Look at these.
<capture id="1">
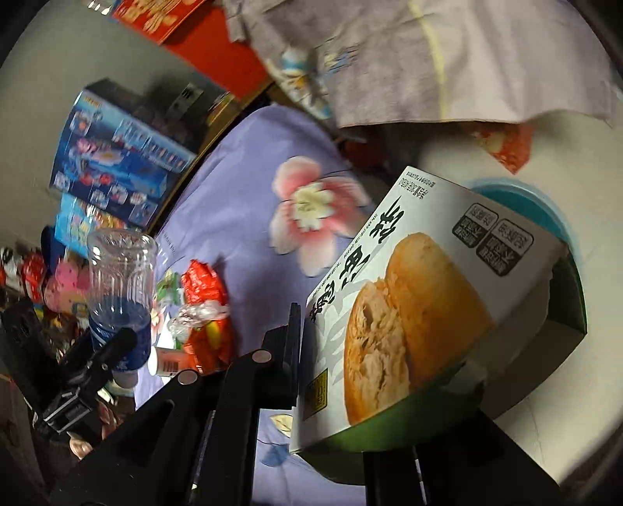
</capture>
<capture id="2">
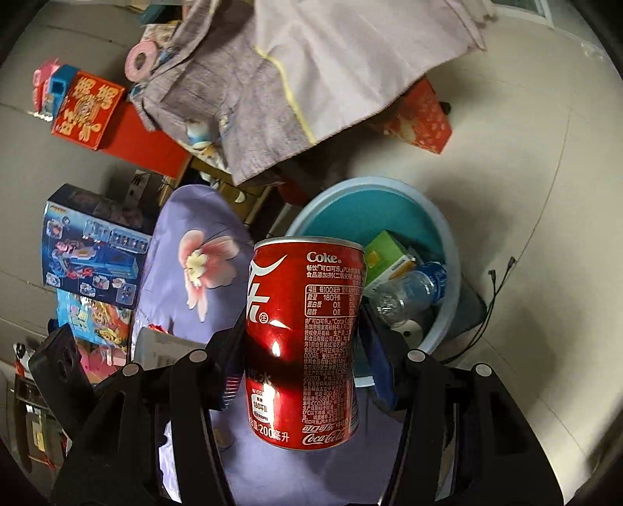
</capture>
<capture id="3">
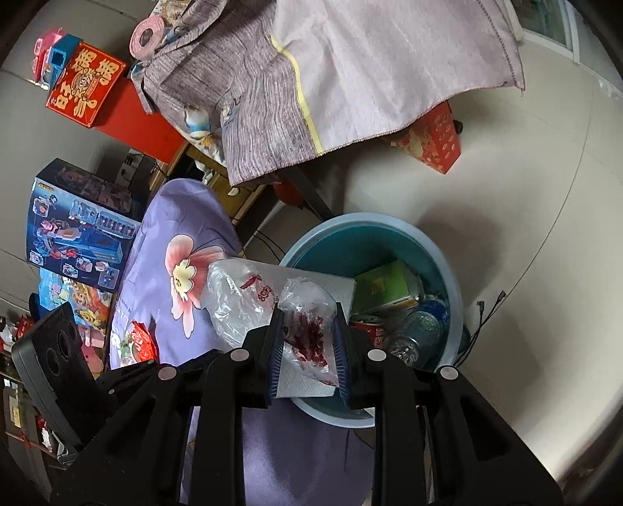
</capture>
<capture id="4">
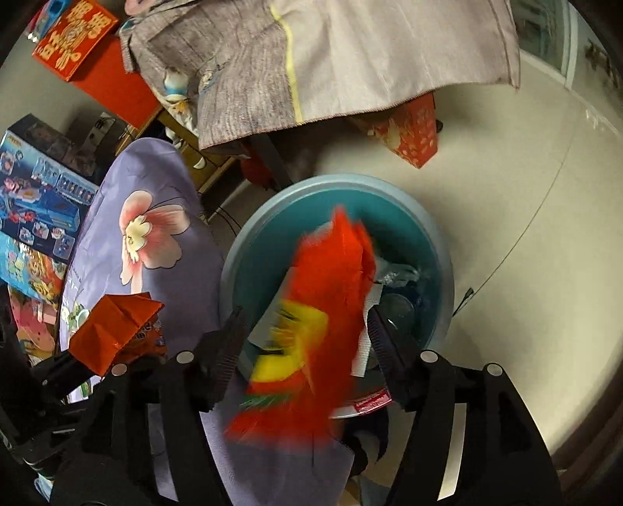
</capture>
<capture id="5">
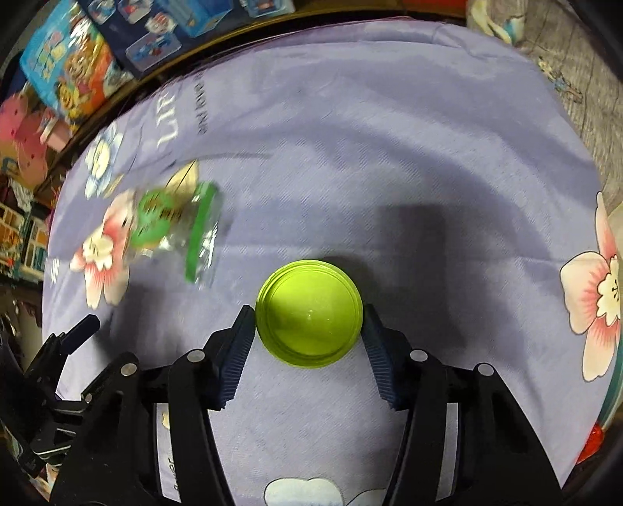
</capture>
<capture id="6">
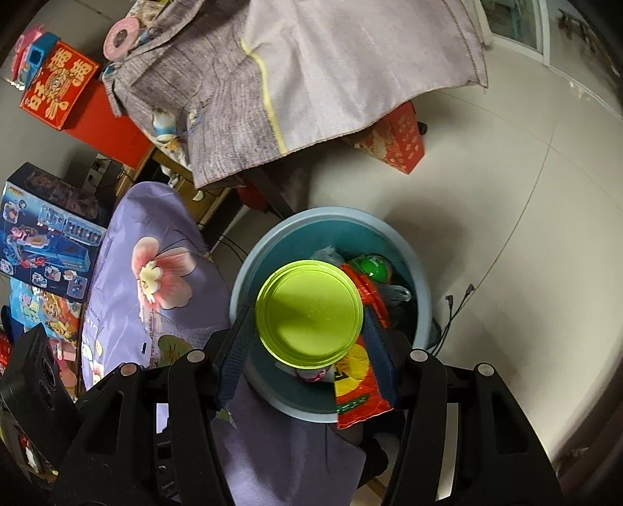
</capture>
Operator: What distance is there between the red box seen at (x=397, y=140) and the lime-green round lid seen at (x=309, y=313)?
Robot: 58.9 centimeters
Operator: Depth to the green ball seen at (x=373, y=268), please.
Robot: 30.7 centimeters
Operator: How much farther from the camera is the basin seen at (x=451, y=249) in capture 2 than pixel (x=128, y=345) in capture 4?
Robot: 8.8 centimeters
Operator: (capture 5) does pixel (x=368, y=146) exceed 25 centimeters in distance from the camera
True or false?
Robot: false
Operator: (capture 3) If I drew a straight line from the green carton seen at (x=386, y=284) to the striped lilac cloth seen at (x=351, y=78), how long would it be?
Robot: 34.1 centimeters
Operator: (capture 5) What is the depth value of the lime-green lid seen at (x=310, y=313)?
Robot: 12.2 centimeters
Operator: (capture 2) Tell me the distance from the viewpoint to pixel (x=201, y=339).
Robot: 31.2 centimeters
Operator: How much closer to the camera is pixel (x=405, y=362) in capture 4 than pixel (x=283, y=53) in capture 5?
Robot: 12.2 centimeters
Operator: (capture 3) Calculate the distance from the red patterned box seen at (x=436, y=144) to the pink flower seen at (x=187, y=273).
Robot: 63.6 centimeters
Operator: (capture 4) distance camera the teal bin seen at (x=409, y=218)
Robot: 20.7 centimeters
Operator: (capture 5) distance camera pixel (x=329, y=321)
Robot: 11.8 centimeters
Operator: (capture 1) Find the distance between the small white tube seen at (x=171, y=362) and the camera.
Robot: 29.9 centimeters
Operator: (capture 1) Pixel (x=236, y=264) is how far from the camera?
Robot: 36.5 centimeters
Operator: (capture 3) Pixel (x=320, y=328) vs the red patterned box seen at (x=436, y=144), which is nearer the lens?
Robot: pixel (x=320, y=328)
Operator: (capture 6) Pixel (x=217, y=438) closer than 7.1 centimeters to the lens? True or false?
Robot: false
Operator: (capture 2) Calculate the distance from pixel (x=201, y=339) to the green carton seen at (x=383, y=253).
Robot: 30.4 centimeters
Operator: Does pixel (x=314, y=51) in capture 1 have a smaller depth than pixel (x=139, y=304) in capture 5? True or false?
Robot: false
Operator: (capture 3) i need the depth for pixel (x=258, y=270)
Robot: 14.2 centimeters
